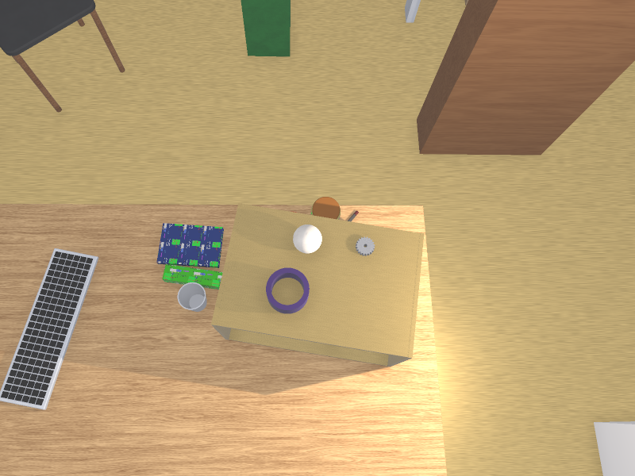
What's the distance from my viewpoint to the box at [192, 276]? Use m. Roughly is fine. Leave out the unit. -> 1.4
I want to know how far the cup at [192, 297] is from the camera. Use m. Roughly is fine. Leave out the unit. -> 1.5
Camera-to-gear at [363, 248] range? Use m. Roughly is fine. Leave out the unit. -> 1.2
